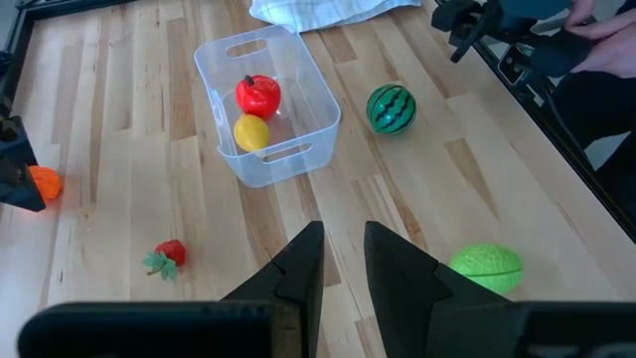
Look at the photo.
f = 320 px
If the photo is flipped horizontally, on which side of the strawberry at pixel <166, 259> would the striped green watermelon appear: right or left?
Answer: left
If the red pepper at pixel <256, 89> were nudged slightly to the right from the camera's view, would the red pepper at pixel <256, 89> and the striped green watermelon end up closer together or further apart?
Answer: closer together
